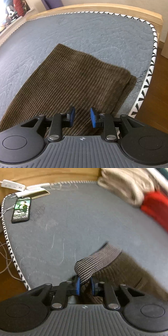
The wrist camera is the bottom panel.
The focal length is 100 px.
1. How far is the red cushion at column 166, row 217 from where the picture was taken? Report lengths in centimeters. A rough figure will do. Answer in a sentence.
The camera is separated from the red cushion at column 166, row 217 by 56 centimeters.
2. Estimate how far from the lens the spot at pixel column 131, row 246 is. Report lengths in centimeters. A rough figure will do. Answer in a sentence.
Seen from the camera, the spot at pixel column 131, row 246 lies at a depth of 37 centimeters.
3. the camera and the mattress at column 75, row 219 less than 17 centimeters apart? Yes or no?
no
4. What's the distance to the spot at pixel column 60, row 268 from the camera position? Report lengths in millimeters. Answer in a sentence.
The camera is separated from the spot at pixel column 60, row 268 by 264 millimeters.
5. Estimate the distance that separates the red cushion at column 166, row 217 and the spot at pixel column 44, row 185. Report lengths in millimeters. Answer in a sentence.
Going straight from the red cushion at column 166, row 217 to the spot at pixel column 44, row 185 covers 1015 millimeters.
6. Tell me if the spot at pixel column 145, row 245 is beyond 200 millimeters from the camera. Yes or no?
yes
